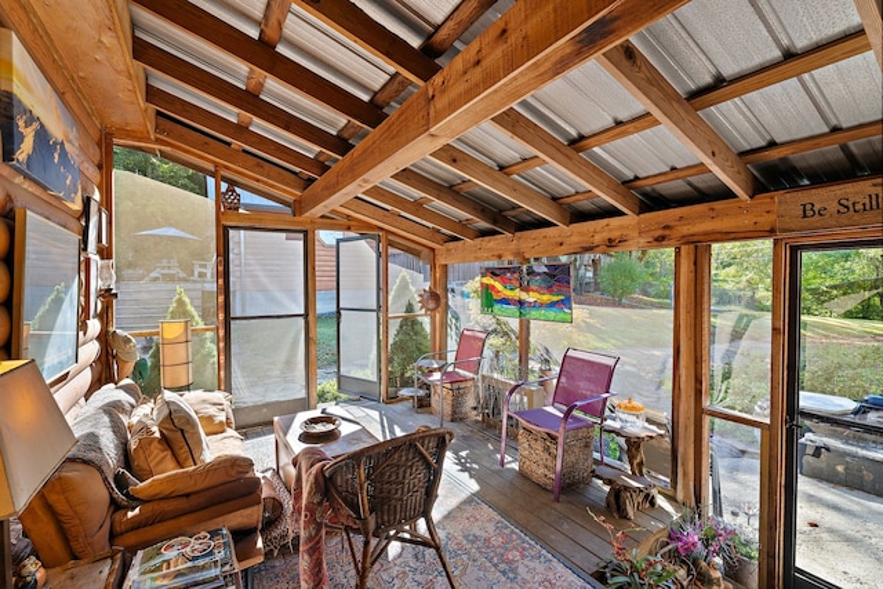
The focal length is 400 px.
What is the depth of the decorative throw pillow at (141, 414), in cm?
257.9
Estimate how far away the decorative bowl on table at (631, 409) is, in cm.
327.3
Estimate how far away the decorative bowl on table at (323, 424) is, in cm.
295.7
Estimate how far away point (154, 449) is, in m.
2.053
